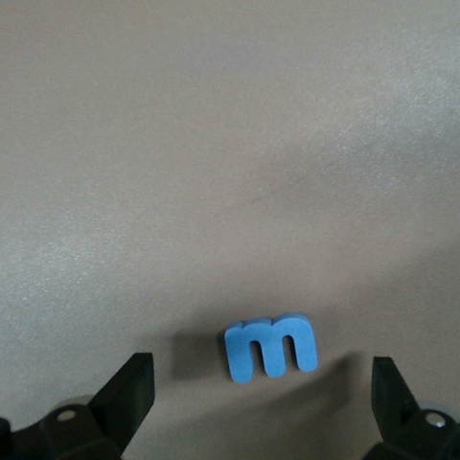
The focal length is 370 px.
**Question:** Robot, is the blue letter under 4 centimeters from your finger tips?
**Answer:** Yes

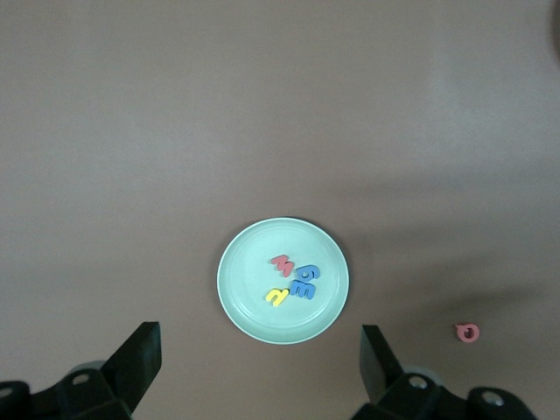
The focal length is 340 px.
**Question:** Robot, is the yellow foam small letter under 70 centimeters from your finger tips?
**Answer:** Yes

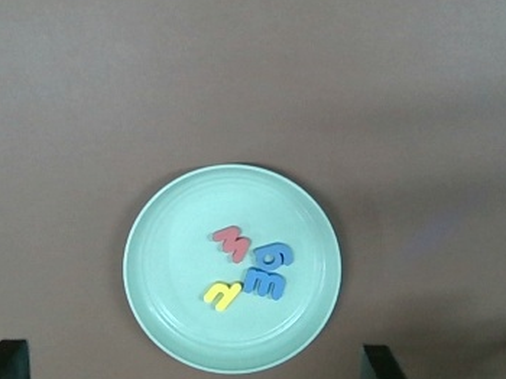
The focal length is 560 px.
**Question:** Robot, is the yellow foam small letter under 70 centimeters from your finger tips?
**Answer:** Yes

